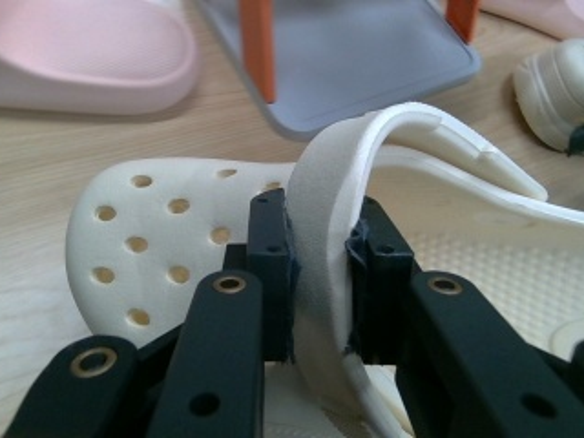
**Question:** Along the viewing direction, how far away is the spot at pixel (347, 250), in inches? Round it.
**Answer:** Around 3 in.

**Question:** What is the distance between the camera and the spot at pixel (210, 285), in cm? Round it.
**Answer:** The spot at pixel (210, 285) sits about 7 cm away.

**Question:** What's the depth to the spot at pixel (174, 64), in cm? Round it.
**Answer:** I'd estimate 25 cm.

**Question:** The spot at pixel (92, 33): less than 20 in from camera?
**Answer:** Yes.

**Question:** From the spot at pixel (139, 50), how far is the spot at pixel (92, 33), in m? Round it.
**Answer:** roughly 0.03 m

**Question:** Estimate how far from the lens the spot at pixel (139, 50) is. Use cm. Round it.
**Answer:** Approximately 25 cm.

